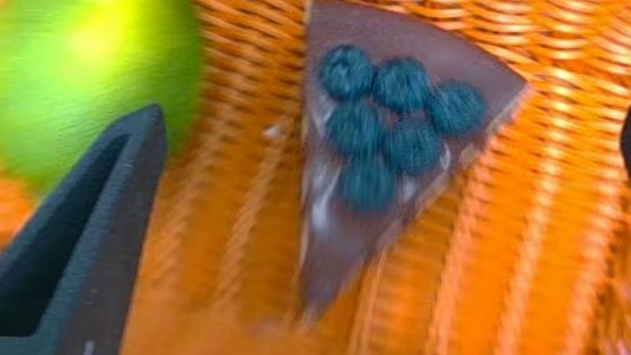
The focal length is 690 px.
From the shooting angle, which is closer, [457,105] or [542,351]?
[457,105]

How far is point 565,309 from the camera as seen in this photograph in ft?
0.771

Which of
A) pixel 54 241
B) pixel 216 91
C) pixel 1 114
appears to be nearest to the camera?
pixel 54 241

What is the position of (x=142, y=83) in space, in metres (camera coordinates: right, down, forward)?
(-0.052, -0.028, 0.207)

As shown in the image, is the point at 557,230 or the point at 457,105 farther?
the point at 557,230

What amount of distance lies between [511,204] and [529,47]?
5.8 cm

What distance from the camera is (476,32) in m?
0.250

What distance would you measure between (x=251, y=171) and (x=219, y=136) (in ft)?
0.057

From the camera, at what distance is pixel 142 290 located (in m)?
0.239

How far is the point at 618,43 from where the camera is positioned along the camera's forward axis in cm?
23.7

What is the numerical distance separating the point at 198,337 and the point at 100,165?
5.11 inches

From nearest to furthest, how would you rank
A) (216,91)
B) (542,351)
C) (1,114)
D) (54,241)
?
1. (54,241)
2. (1,114)
3. (542,351)
4. (216,91)

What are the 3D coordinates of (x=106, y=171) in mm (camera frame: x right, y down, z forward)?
(-30, -1, 101)

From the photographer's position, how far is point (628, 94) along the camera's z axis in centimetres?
24.6

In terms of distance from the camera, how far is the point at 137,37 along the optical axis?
0.676 ft

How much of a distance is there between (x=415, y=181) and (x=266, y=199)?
0.201ft

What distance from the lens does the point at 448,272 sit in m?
0.238

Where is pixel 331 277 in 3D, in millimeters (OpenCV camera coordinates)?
(5, 32, 224)

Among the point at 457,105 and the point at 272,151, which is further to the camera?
the point at 272,151

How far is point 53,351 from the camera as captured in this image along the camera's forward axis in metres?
0.072

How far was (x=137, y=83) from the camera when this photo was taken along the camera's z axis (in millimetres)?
206

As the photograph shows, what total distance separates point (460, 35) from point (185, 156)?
109 mm
